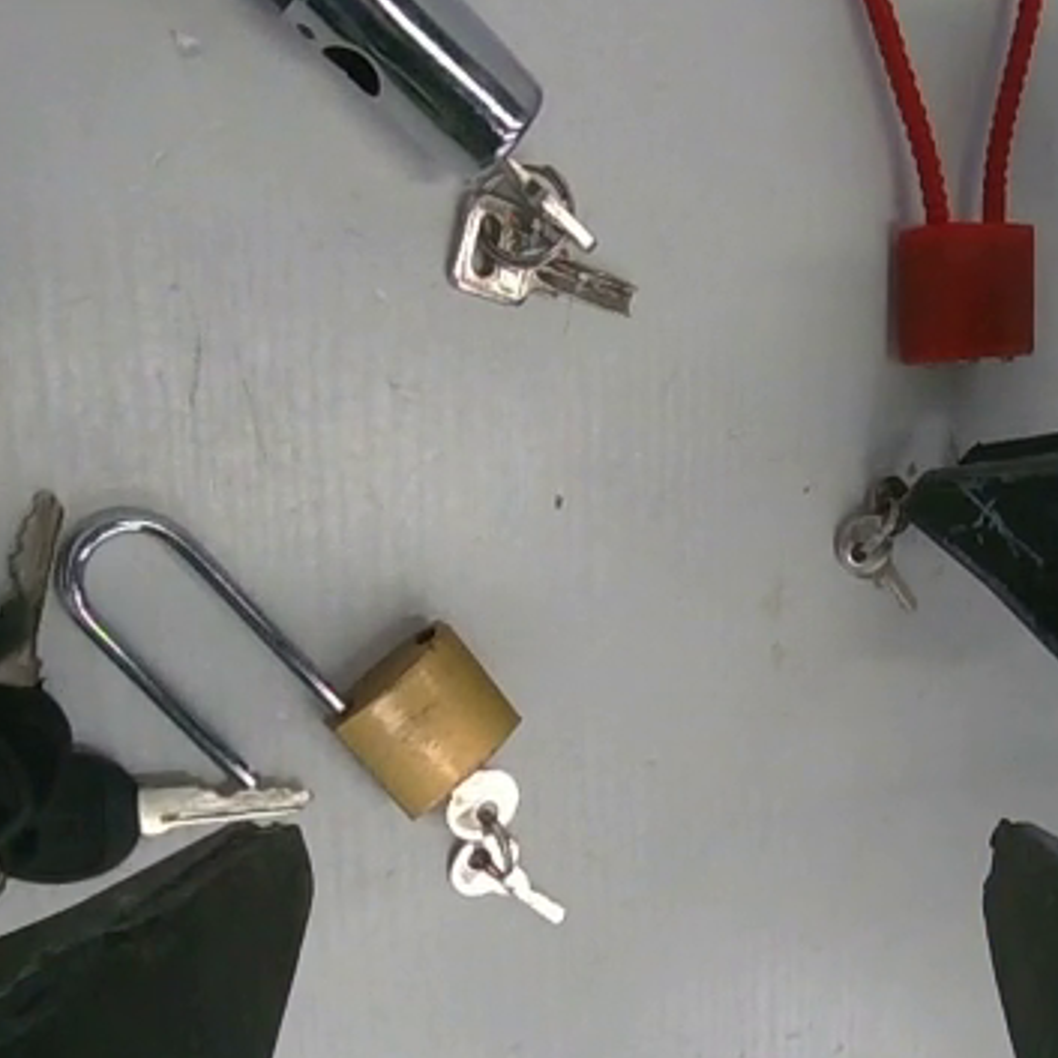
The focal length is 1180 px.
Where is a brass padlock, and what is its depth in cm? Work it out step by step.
Pixel: (427, 723)
Opposite edges: (370, 769), (483, 670)
Size in the image = √((483 − 370)² + (769 − 670)²) = 150 px
Actual size ≈ 2.9 cm
Distance = focal length × actual size / size in the image = 1180 × 2.9 / 150 = 22.8 cm
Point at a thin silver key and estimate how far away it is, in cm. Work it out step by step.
Pixel: (31, 558)
Opposite edges: (10, 686), (39, 493)
Size in the image = √((39 − 10)² + (686 − 493)²) = 195 px
Actual size ≈ 3.1 cm
Distance = focal length × actual size / size in the image = 1180 × 3.1 / 195 = 18.8 cm
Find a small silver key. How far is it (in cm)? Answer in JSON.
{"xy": [472, 870], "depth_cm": 25.1}
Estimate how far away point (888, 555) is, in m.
0.297
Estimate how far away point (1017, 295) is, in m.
0.278
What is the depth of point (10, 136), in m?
0.175
